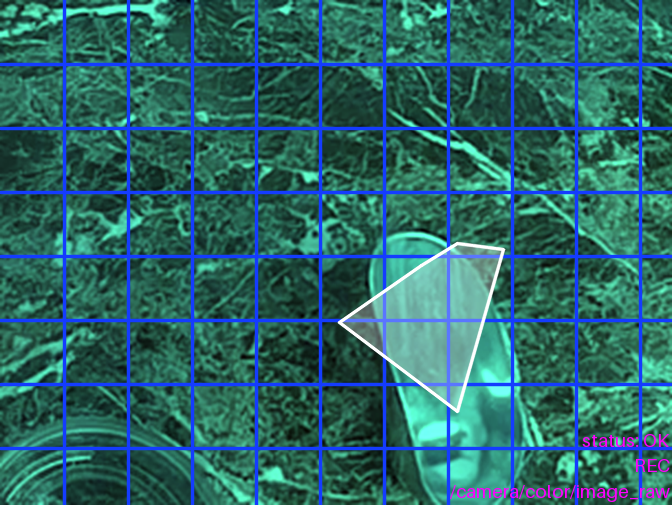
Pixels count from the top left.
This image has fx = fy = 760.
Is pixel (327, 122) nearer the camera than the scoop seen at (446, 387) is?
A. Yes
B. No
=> B
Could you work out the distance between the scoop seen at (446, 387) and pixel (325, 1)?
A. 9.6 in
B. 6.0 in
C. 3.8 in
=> A
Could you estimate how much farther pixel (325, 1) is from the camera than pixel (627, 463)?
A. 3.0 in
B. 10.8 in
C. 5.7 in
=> A
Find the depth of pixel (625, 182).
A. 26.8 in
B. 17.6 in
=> B
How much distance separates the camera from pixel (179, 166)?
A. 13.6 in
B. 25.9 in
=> A
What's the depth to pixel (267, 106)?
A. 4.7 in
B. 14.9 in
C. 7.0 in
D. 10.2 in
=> B
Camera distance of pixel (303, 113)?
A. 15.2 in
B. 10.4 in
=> A
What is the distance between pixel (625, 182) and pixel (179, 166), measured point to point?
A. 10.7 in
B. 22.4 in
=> A
